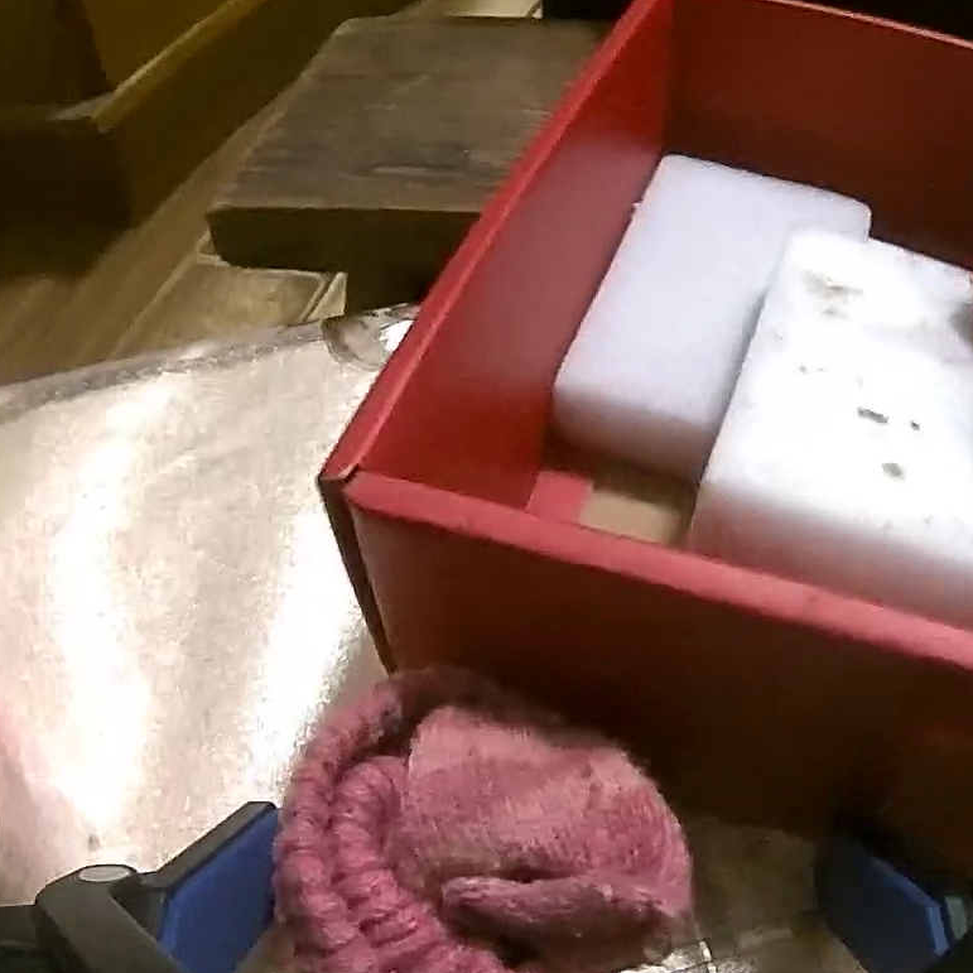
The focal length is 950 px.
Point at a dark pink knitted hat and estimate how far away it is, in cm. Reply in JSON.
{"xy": [472, 858], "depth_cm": 11.6}
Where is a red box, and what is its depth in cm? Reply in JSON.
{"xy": [774, 699], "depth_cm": 12.3}
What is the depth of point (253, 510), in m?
0.197
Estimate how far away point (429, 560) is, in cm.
12.2
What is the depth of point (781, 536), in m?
0.131
